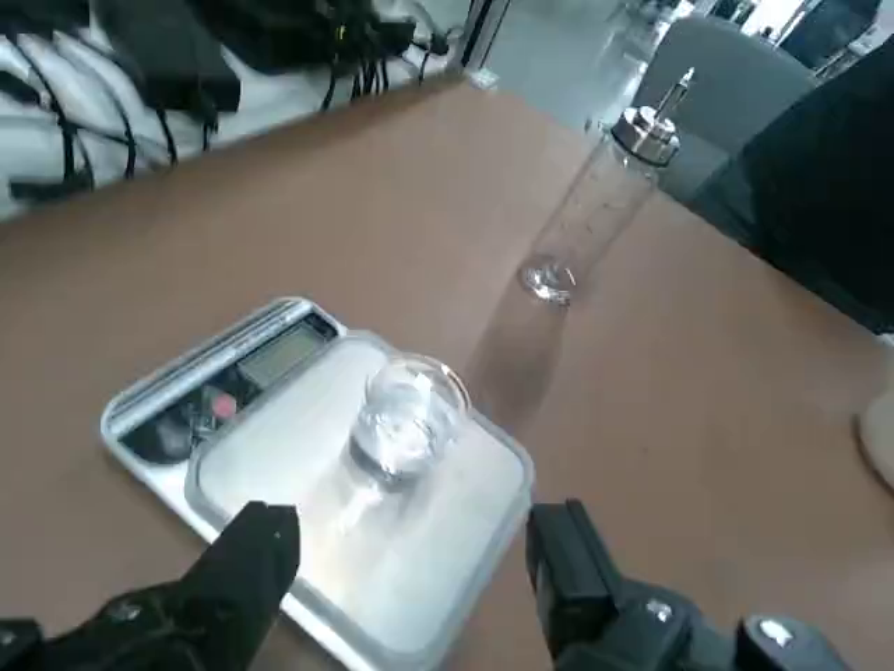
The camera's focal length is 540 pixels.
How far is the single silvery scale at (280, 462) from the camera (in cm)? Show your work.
Real span ≈ 20.5 cm
Edges: (206, 342), (480, 594)
Span in the image = √((480 - 206)² + (594 - 342)²) = 372 px
Depth = focal length · real span / span in the image = 540 · 20.5 / 372 = 29.8 cm
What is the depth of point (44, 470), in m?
0.26
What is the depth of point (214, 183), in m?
0.43
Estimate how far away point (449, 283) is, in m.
0.46
